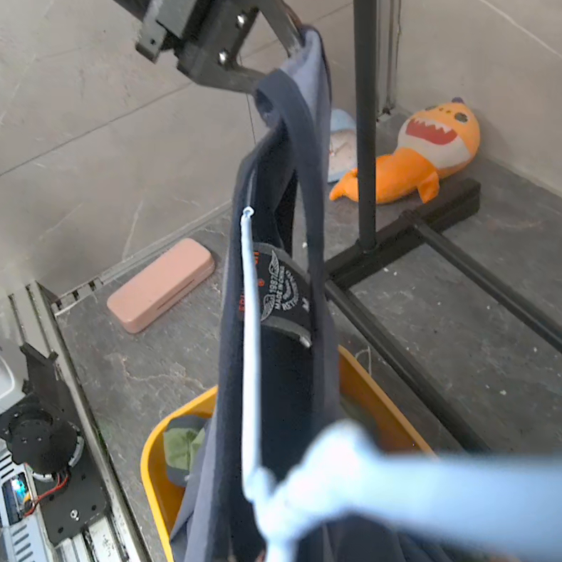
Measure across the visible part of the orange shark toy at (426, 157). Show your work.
True size ≈ 9.5 cm
Edge pixels: (400, 131), (445, 177)
Apparent size = √((445 − 400)² + (177 − 131)²) = 64 px
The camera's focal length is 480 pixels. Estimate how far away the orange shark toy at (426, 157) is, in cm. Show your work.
Depth = focal length × true size / apparent size = 480 × 9.5 / 64 = 71.2 cm
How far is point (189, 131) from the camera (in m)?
0.785
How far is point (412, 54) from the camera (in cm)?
84.5
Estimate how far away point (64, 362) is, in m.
0.676
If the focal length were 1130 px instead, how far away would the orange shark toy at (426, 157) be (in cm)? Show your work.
Depth = focal length × true size / apparent size = 1130 × 9.5 / 64 = 167.7 cm
